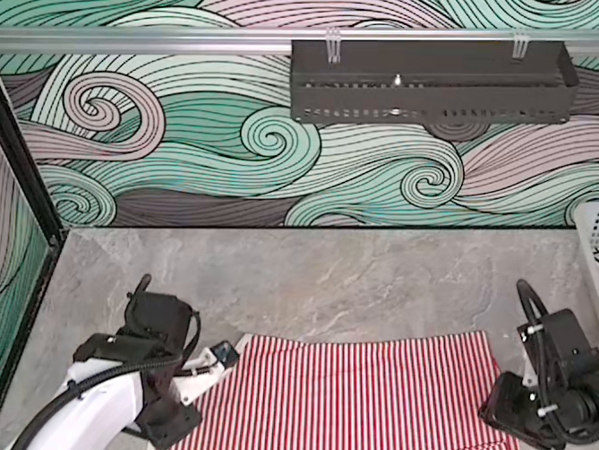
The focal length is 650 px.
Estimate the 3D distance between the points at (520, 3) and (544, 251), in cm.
45.2
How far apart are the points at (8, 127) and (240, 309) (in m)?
0.48
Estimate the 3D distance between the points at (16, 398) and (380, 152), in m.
0.71
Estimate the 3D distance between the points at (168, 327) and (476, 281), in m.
0.62
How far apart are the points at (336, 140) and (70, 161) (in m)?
0.48
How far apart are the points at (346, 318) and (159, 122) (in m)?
0.46
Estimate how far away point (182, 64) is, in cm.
102.2
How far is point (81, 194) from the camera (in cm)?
121.8
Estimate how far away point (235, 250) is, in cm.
120.7
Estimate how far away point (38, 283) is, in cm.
122.1
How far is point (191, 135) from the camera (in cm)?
113.3
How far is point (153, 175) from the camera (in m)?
1.16
